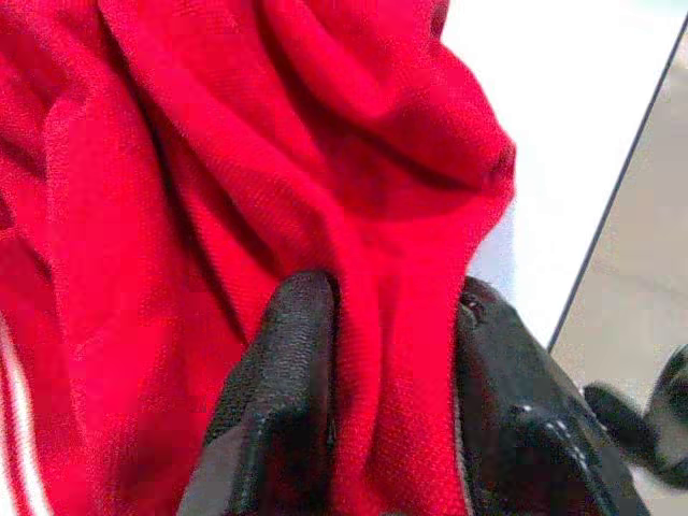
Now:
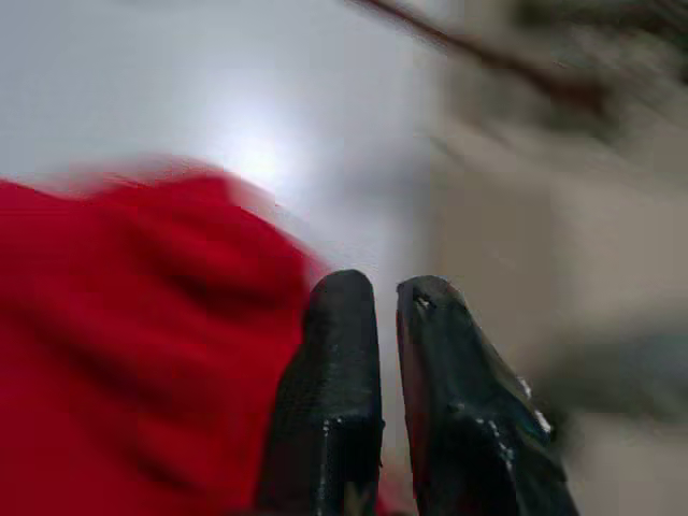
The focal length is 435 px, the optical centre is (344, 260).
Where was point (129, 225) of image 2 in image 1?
out of view
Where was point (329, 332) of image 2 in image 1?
on the gripper
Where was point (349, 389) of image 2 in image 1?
on the gripper
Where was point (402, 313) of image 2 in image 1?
on the gripper
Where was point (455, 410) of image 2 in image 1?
on the gripper
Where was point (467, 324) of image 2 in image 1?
on the gripper
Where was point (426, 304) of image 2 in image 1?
on the gripper
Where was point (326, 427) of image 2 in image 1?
on the gripper
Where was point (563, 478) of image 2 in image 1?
on the gripper
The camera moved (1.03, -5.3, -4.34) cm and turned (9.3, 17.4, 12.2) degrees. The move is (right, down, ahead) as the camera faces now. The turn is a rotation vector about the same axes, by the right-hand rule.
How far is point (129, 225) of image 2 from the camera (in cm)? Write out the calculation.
In image 1: out of view, so can't triangulate
Depth ≈ 16.9 cm
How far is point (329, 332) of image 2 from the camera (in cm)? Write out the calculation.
In image 1: it moves with the camera, so can't triangulate
Depth ≈ 7.0 cm
